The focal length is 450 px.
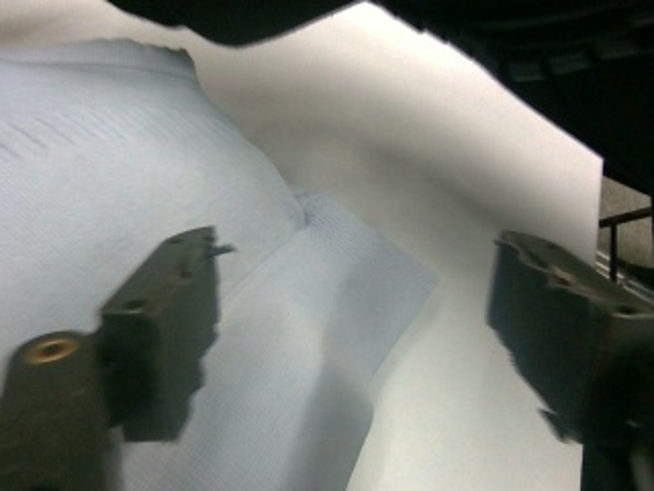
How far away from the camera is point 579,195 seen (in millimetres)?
277

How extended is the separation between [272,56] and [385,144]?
0.318 ft

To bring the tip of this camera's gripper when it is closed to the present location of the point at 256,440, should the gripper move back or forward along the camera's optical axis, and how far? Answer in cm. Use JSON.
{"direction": "forward", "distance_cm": 2.7}

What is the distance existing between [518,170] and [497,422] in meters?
0.161

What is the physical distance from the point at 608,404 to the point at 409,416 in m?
0.106

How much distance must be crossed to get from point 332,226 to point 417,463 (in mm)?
103

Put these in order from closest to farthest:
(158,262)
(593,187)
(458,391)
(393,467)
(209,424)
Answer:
(158,262) → (209,424) → (393,467) → (458,391) → (593,187)

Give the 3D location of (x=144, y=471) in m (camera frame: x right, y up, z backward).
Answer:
(-0.047, -0.058, -0.112)

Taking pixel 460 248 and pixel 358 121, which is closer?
pixel 460 248

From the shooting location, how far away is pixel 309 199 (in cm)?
21.4

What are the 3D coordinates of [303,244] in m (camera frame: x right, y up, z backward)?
(-0.010, 0.000, -0.188)

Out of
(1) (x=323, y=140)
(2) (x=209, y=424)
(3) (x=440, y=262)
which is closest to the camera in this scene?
(2) (x=209, y=424)

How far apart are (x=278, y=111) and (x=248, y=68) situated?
0.138 ft

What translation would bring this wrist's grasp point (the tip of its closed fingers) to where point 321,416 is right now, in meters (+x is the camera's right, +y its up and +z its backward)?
(-0.008, -0.052, -0.042)

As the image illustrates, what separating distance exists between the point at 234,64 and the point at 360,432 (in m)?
0.222

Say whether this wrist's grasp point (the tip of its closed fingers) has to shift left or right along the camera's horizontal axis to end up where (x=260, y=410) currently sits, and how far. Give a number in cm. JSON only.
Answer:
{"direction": "left", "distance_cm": 2.8}

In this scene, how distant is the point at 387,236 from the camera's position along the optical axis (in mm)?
219

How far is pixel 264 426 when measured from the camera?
0.144m

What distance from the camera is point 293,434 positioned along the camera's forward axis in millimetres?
147

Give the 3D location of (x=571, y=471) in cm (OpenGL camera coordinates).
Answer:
(9.4, -8.7, -17.3)

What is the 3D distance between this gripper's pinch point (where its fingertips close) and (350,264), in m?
0.077

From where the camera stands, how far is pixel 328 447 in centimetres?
15.2

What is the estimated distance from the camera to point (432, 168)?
258 millimetres

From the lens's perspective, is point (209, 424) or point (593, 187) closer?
point (209, 424)

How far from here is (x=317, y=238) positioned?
0.633ft

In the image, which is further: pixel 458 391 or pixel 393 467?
pixel 458 391

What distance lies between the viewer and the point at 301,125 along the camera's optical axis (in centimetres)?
25.2
